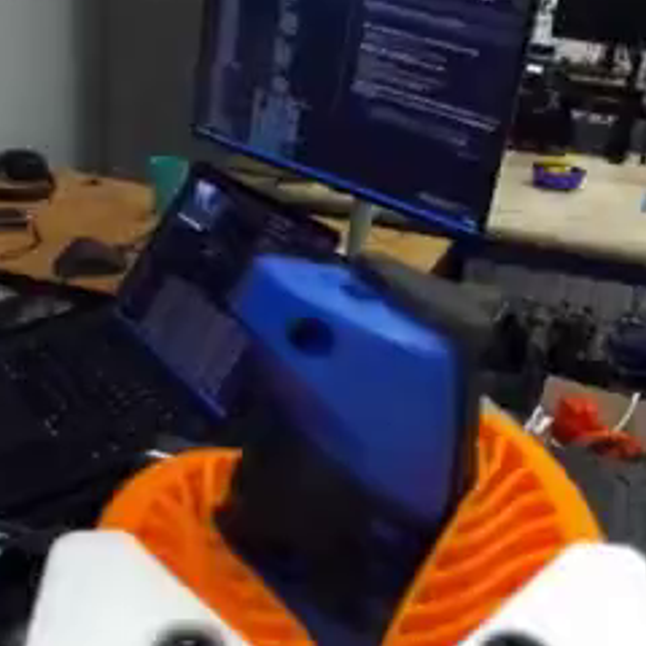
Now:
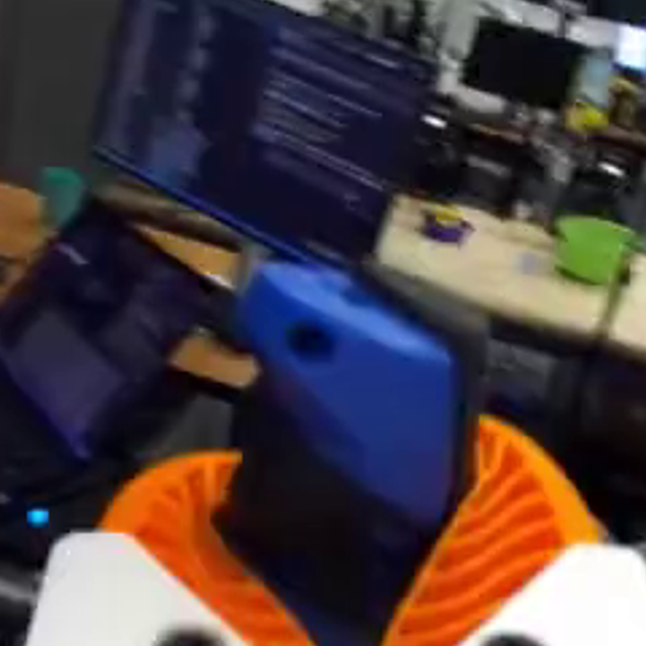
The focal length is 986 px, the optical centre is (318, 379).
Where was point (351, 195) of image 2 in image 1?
[460, 139]
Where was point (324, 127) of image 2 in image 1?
[425, 74]
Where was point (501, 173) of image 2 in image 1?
[608, 120]
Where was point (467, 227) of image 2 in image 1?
[579, 173]
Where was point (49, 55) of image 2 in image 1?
[143, 55]
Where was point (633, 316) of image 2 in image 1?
out of view
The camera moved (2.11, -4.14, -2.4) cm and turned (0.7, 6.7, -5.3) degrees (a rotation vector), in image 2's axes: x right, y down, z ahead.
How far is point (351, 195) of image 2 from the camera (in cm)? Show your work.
In image 1: (460, 139)
Lens distortion: small
Without the rotation = (460, 139) rotated by (-0.7, -6.7, 5.3) degrees = (364, 163)
Shift in y = 163 - 195 = -32 px
Pixels from centre = 163 - 379 = -216 px
Depth = (focal length · move down - pixels from centre · move ahead) / shift = (986 · (-4.14) - (-216) · (-2.4)) / (-32) = (-4082.04 - 518.4) / (-32) = -4600.44 / (-32) = 143.8 cm
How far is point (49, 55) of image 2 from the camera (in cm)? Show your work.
In image 1: (143, 55)
Lens distortion: small
Without the rotation = (143, 55) rotated by (-0.7, -6.7, 5.3) degrees = (53, 39)
Shift in y = 39 - 55 = -16 px
Pixels from centre = 39 - 379 = -340 px
Depth = (focal length · move down - pixels from centre · move ahead) / shift = (986 · (-4.14) - (-340) · (-2.4)) / (-16) = (-4082.04 - 816) / (-16) = -4898.04 / (-16) = 306.1 cm
